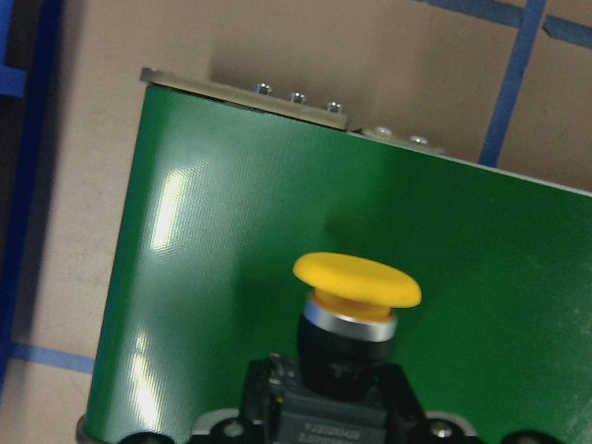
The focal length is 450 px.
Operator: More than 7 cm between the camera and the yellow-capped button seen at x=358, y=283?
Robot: yes
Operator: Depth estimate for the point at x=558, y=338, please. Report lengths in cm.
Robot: 18.9 cm from the camera.
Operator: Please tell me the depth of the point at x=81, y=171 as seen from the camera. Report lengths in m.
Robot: Close to 0.242 m.
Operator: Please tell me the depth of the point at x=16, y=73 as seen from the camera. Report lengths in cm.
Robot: Estimated at 22.1 cm.
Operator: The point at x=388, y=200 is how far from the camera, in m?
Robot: I'd say 0.179 m.
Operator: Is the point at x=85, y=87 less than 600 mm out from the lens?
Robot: yes
